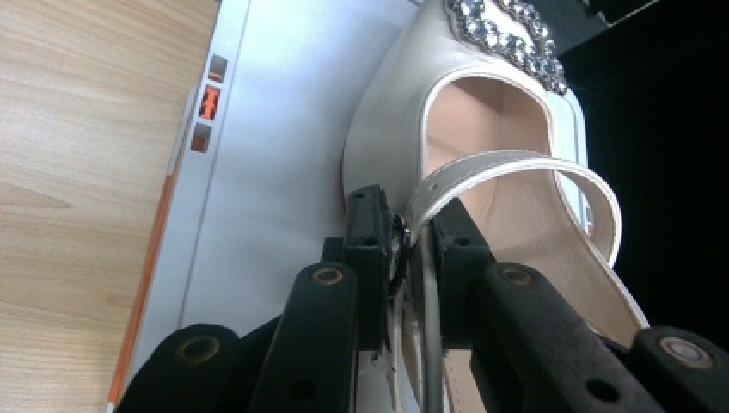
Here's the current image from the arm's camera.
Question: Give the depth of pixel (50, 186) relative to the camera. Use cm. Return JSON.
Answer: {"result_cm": 23.4}

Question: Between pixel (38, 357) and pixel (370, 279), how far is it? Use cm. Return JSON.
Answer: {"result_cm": 24.6}

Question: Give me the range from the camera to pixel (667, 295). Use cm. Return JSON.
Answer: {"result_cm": 75.3}

